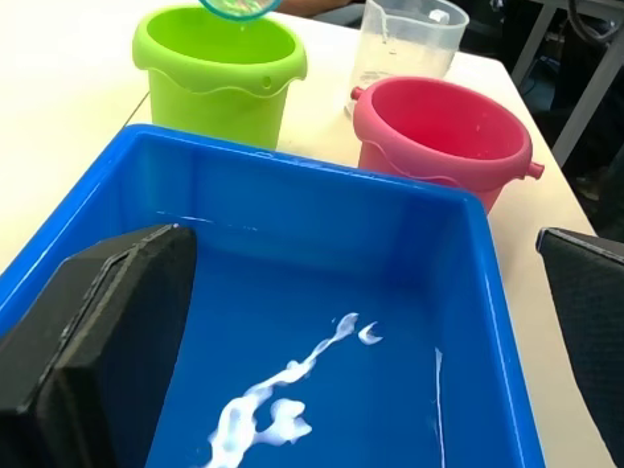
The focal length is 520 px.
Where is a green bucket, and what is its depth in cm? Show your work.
Location: (220, 74)
Edge pixels: (132, 55), (286, 87)
Size in pixels = sqrt((286 - 132)**2 + (87 - 55)**2) = 157 px
True size ~ 9.2 cm
Depth = focal length * true size / size in pixels = 520 * 9.2 / 157 = 30.5 cm
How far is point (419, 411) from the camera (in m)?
0.230
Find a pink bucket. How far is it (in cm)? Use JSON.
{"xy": [426, 128], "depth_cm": 38.1}
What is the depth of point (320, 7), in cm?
85.4
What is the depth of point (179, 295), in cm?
9.0
